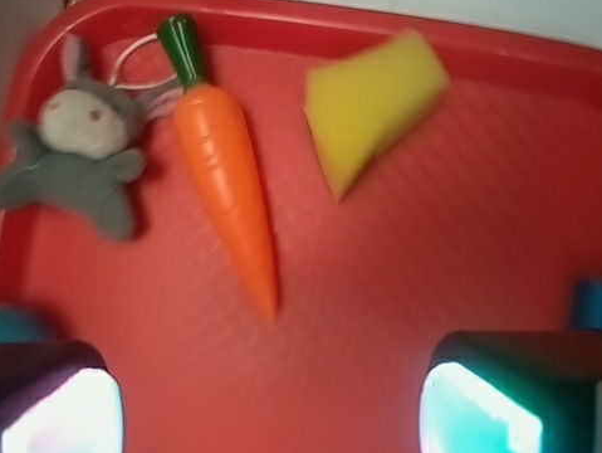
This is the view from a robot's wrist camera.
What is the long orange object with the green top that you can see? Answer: It is a toy carrot.
What distance separates the grey plush bunny at column 77, row 152 from the camera? Answer: 15 cm
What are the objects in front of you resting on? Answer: A red tray
Taking depth into account, what's the distance between point column 86, row 170 and the yellow sponge wedge at column 368, row 105? Answer: 11 cm
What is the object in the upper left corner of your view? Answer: It is a small grey plush animal with long ears.
